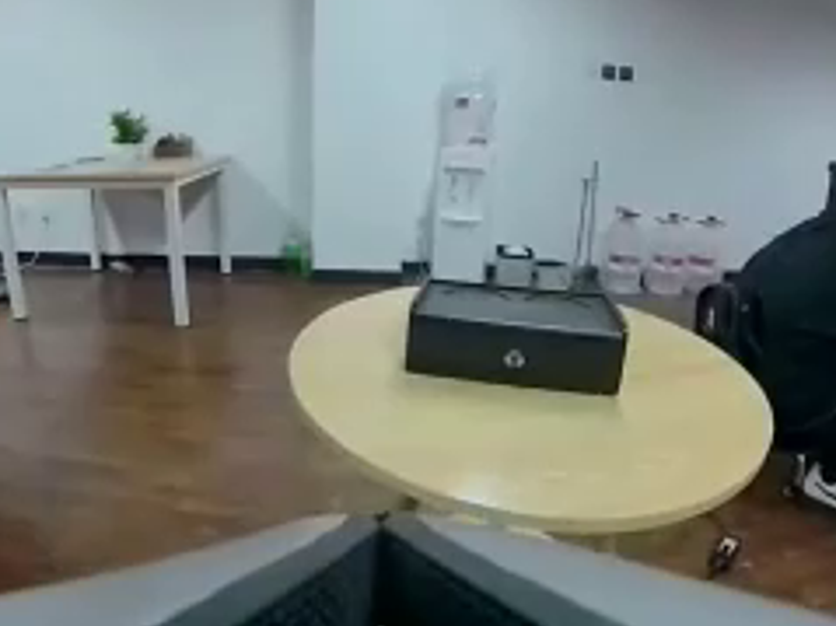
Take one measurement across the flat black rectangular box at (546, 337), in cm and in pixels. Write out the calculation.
Real span ≈ 23.8 cm
Opposite edges: (406, 322), (629, 346)
Apparent span = √((629 - 406)² + (346 - 322)²) = 224 px
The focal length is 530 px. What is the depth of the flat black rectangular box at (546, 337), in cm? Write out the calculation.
Depth = focal length · real span / apparent span = 530 · 23.8 / 224 = 56.3 cm
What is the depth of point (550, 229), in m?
3.155
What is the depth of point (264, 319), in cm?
254.2
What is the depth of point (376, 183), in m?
2.974
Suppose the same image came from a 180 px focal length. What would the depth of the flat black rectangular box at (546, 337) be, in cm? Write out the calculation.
Depth = focal length · real span / apparent span = 180 · 23.8 / 224 = 19.1 cm
